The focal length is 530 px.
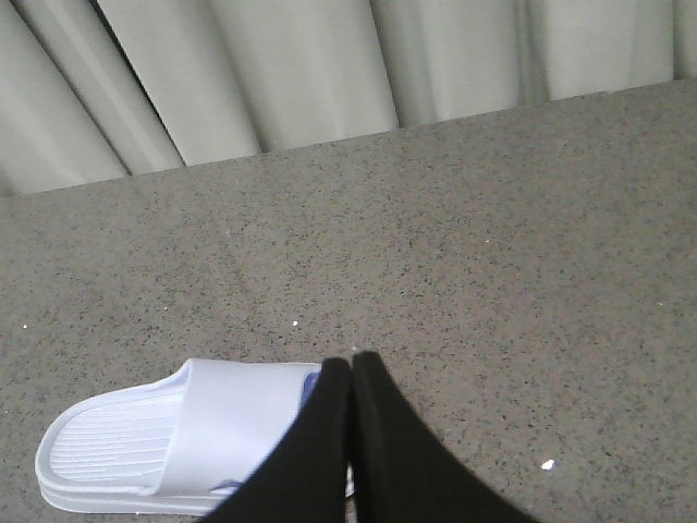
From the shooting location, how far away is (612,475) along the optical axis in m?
0.310

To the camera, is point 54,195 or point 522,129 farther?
point 54,195

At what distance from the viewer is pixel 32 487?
0.385 metres

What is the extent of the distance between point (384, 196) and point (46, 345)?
34.2 centimetres

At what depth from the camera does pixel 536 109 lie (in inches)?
22.94

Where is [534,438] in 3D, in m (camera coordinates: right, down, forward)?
(0.113, 0.117, 0.334)

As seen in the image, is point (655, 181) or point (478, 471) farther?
point (655, 181)

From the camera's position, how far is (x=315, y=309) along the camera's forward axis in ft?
1.466

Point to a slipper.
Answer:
(164, 437)

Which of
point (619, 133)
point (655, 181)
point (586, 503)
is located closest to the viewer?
point (586, 503)

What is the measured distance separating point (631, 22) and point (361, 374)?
560 millimetres

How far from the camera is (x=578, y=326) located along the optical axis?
382 mm

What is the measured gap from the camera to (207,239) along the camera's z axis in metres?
0.546

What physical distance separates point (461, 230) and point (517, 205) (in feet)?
0.189

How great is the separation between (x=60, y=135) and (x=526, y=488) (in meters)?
0.613

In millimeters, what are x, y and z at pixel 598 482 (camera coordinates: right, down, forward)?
(141, 133, 309)

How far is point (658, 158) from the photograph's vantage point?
48.8 cm

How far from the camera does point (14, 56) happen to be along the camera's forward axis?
1.854ft
